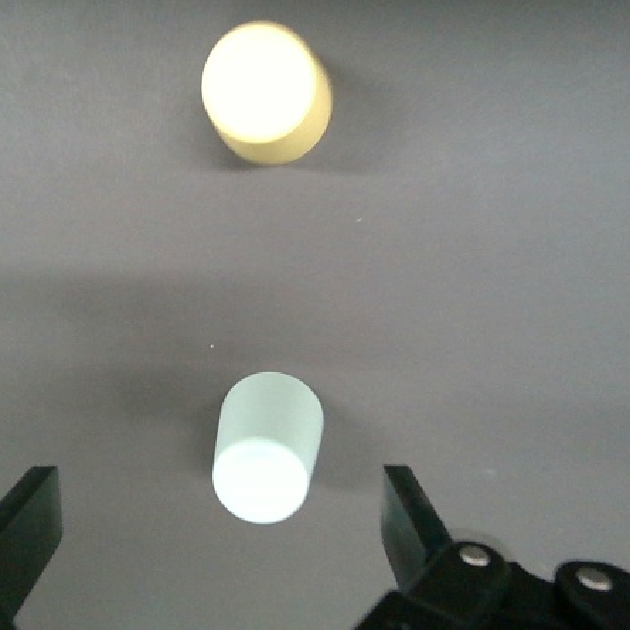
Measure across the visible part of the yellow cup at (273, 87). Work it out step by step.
Real size ~ 6.2 cm
Opposite edges: (215, 131), (314, 56)
Apparent size = sqrt((314 - 215)**2 + (131 - 56)**2) = 124 px
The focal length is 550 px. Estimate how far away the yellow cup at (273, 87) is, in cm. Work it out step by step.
Distance = focal length * real size / apparent size = 550 * 6.2 / 124 = 27.5 cm
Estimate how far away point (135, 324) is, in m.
0.402
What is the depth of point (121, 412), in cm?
42.0
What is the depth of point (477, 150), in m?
0.347
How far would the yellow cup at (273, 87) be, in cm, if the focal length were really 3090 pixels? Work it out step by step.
Distance = focal length * real size / apparent size = 3090 * 6.2 / 124 = 154.5 cm
